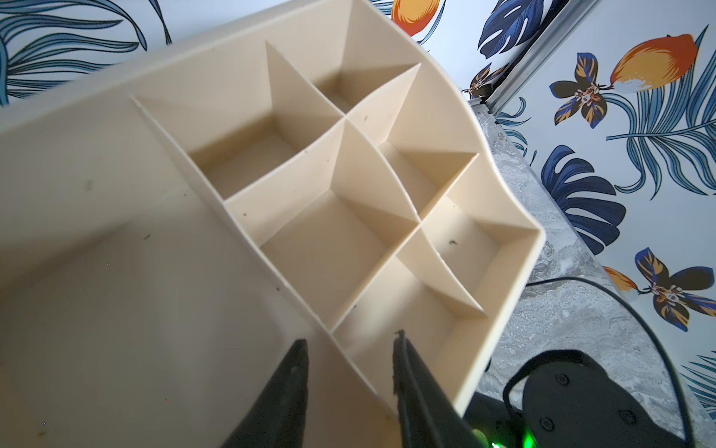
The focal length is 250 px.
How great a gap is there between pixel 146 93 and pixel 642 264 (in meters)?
0.73

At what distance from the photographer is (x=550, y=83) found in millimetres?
510

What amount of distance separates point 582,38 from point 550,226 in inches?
12.51

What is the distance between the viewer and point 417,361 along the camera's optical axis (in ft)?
0.27

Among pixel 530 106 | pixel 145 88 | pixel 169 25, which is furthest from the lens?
pixel 530 106

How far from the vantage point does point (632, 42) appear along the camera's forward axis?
1.295ft

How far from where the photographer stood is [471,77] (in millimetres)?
533

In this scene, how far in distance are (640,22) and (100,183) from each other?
0.67 metres

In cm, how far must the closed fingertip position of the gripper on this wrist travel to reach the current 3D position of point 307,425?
7.0

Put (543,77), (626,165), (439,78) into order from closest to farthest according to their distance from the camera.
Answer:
(439,78) → (626,165) → (543,77)

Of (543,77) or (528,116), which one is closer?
(543,77)

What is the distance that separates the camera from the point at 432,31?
384 mm

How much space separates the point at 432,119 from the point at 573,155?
53.3 cm

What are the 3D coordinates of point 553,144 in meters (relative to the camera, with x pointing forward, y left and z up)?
(0.535, -0.431, 0.138)

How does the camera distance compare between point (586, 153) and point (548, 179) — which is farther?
point (548, 179)

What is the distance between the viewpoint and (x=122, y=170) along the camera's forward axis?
11.1 centimetres

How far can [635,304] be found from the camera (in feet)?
1.60

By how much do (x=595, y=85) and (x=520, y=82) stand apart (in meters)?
0.13

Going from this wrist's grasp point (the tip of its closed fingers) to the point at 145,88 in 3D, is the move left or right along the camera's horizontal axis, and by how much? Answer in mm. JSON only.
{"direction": "left", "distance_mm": 82}

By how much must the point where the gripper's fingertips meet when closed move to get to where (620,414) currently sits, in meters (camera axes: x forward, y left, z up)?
(0.053, -0.159, -0.061)

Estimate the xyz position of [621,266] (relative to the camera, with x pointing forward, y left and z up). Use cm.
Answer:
(49.3, -52.9, -9.9)

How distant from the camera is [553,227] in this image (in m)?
0.47

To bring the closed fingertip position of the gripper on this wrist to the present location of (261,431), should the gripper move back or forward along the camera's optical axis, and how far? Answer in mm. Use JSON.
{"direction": "back", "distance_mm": 38}

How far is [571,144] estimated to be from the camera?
1.668ft

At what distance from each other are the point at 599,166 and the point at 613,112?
91mm

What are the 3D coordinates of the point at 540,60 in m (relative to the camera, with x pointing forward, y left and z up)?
(0.503, -0.377, 0.287)
